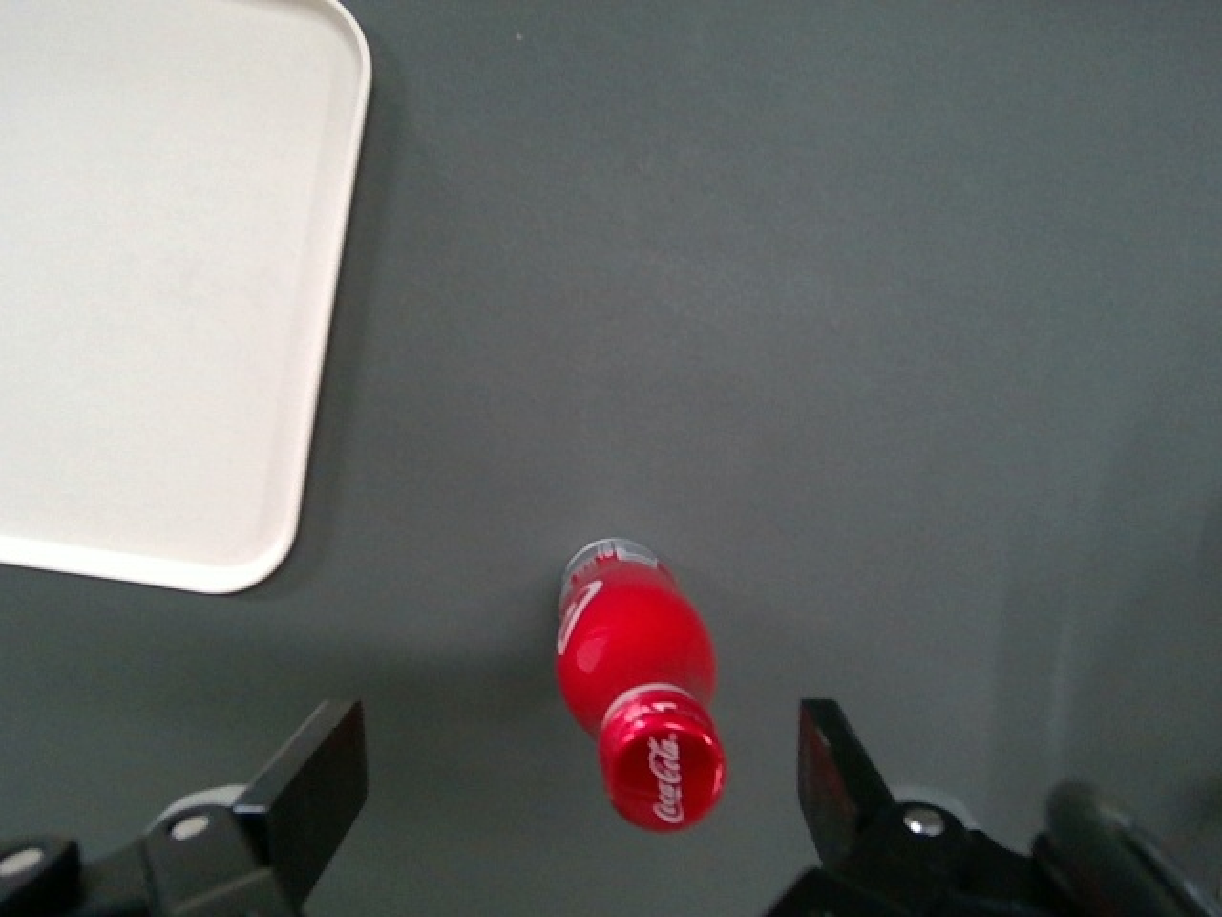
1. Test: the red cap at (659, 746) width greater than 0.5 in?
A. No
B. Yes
B
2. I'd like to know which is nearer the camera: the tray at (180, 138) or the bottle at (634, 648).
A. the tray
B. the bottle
B
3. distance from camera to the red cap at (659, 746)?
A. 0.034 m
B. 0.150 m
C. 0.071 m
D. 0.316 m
B
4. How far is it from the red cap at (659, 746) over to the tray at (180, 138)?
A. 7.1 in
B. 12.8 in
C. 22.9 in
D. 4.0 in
B
